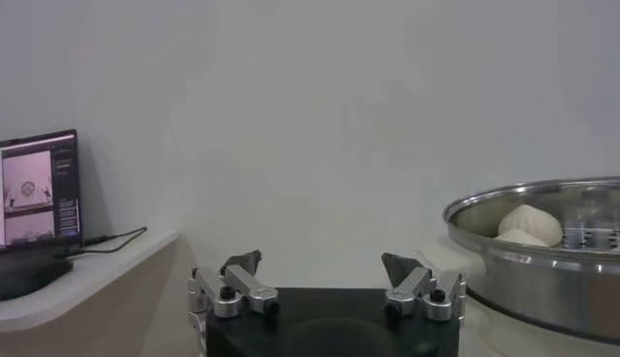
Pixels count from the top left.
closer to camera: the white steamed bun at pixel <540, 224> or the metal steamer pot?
That would be the metal steamer pot.
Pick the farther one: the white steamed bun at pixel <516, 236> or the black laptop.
It's the black laptop.
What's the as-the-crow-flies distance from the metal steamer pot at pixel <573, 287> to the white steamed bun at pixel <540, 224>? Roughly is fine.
Around 207 millimeters, point to point.
